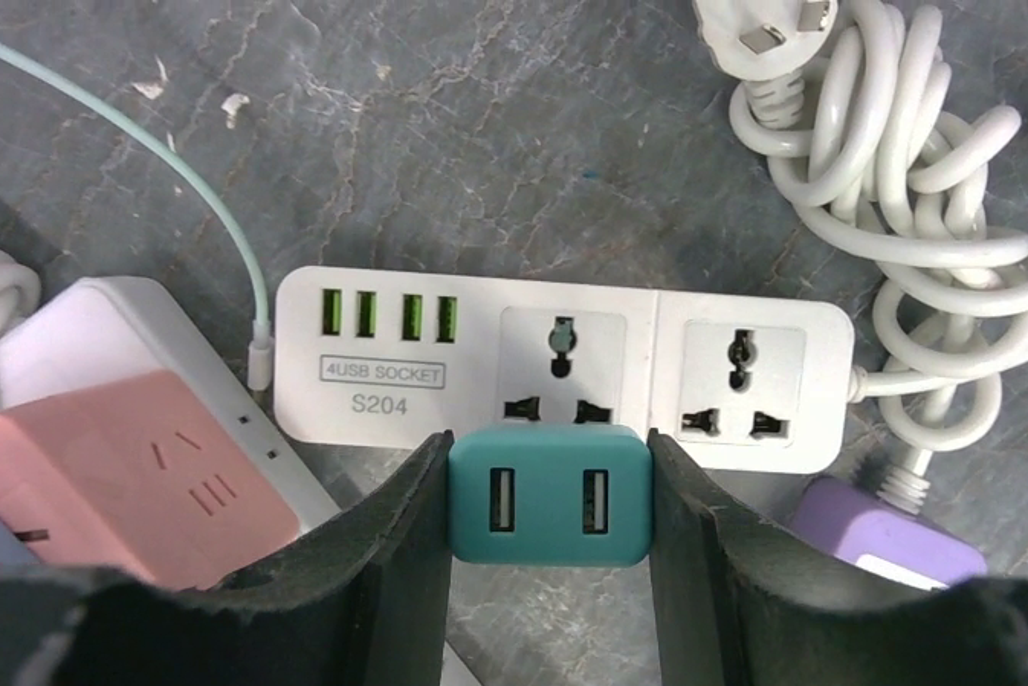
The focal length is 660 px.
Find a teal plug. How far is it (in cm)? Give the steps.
Pixel: (550, 482)
Edges: (550, 425), (550, 564)
Size in pixels = 564 − 425 = 139 px
Physical size ≈ 2.7 cm
Depth = focal length × physical size ÷ size in pixels = 660 × 2.7 ÷ 139 = 12.8 cm
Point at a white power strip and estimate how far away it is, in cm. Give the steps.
Pixel: (420, 355)
Edges: (276, 352), (846, 389)
Size in pixels = √((846 − 276)² + (389 − 352)²) = 571 px
Physical size ≈ 15.7 cm
Depth = focal length × physical size ÷ size in pixels = 660 × 15.7 ÷ 571 = 18.1 cm
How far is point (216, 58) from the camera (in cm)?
19.7
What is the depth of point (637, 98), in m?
0.206
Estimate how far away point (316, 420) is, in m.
0.181
